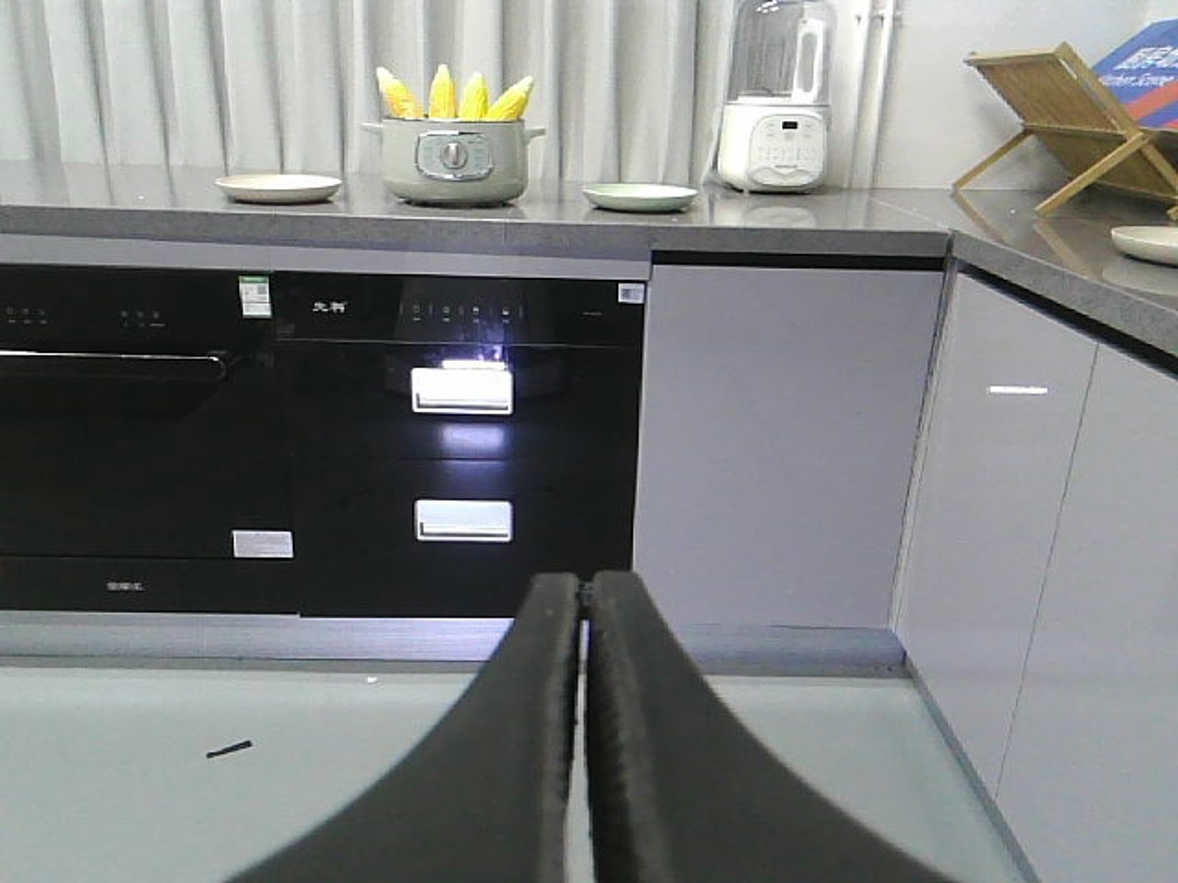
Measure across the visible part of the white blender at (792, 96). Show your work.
Actual size ≈ 21.5 cm
Edge pixels: (728, 95), (830, 97)
Apparent size = √((830 − 728)² + (97 − 95)²) = 102 px
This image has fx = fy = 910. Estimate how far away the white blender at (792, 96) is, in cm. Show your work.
Distance from the camera = focal length × actual size / apparent size = 910 × 21.5 / 102 = 191.8 cm
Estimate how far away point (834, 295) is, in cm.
142.7
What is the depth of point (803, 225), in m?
1.427
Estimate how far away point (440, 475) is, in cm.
153.6
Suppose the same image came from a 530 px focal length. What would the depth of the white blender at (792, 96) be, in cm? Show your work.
Distance from the camera = focal length × actual size / apparent size = 530 × 21.5 / 102 = 111.7 cm
